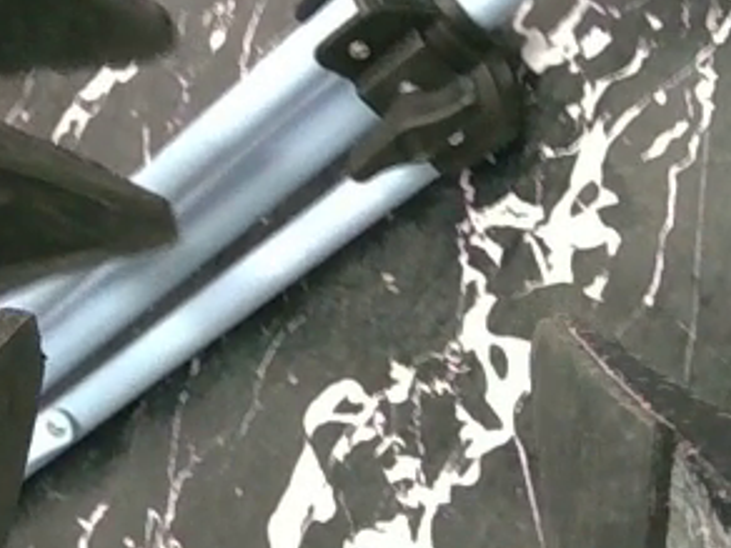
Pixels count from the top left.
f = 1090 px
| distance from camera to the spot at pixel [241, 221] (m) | 0.291 |
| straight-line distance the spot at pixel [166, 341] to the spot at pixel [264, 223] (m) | 0.046 |
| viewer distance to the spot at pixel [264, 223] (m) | 0.296 |
